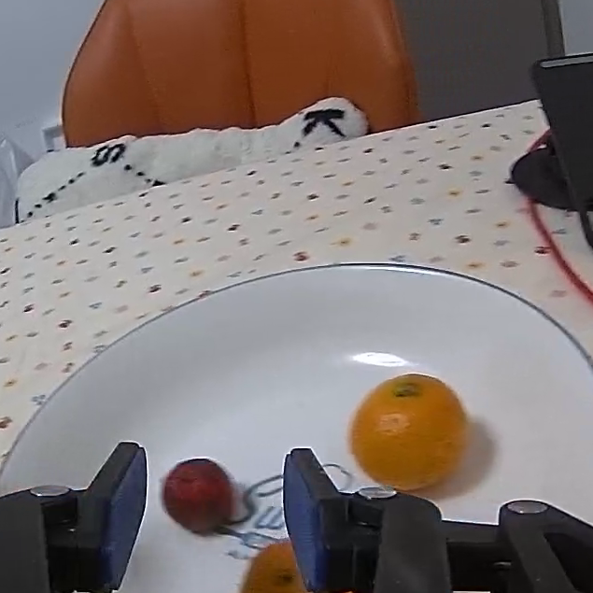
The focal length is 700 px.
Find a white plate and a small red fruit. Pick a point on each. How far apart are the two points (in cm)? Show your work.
White plate: pixel (546, 350), depth: about 21.4 cm
Small red fruit: pixel (196, 494), depth: about 22.7 cm
Difference across the image: about 12.7 cm
Depth difference = 22.7 - 21.4 = 1.3 cm
Distance = sqrt(difference across the image^2 + depth difference^2) = sqrt(12.7^2 + 1.3^2) = 12.8 cm
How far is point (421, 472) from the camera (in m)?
0.205
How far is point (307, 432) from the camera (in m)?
0.259
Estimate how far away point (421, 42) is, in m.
1.601
